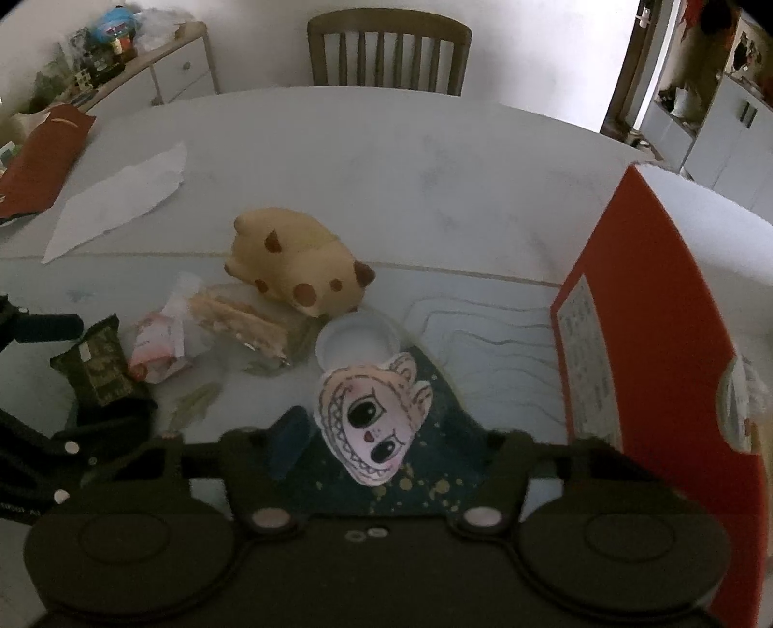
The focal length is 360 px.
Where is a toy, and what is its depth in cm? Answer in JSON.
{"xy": [283, 251], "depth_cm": 16.8}
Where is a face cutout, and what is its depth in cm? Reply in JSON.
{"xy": [371, 410], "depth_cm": 13.5}
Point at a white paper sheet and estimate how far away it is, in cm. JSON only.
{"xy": [127, 194], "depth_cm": 26.9}
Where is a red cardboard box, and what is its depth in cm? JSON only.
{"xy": [658, 310], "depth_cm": 10.2}
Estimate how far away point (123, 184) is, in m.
0.280
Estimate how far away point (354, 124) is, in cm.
31.8
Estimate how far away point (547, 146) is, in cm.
31.6
